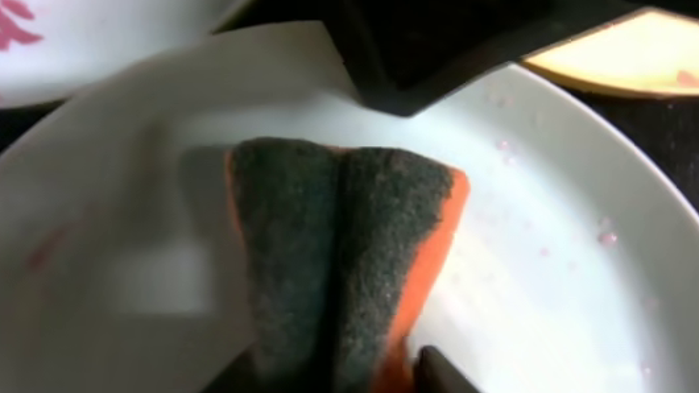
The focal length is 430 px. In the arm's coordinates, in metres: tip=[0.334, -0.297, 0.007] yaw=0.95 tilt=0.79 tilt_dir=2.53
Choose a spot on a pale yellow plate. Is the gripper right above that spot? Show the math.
Pale yellow plate: at (660, 54)
Going straight down, the gripper lands at: (337, 367)
Gap right in the picture ≈ 0.090 m
Gap up in the picture ≈ 0.084 m
Picture right, in the arm's axes = (cos(yaw), sin(yaw)) = (cos(0.95), sin(0.95)) = (0.582, 0.813)
Picture up, in the arm's axes = (-sin(yaw), cos(yaw)) = (-0.813, 0.582)
Move = gap right × picture right + gap up × picture up = 0.090 × (0.582, 0.813) + 0.084 × (-0.813, 0.582) = (-0.016, 0.122) m
Goal = tip + move = (0.334, -0.297) + (-0.016, 0.122) = (0.318, -0.175) m
Distance to move = √((-0.016)² + 0.122²) = 0.123 m
Lined up (within 0.02 m)? 0.123 ≥ 0.02, so no
